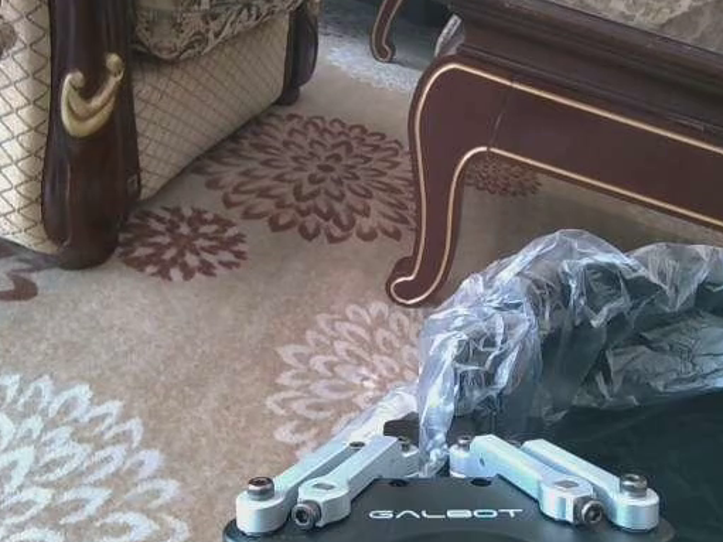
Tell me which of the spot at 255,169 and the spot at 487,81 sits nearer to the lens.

The spot at 487,81

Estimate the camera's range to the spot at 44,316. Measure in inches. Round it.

31 inches

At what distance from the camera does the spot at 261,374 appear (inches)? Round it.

31 inches

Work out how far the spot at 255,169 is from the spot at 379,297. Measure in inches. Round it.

18 inches

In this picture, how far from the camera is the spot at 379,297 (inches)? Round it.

38 inches

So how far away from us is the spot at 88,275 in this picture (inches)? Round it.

34 inches

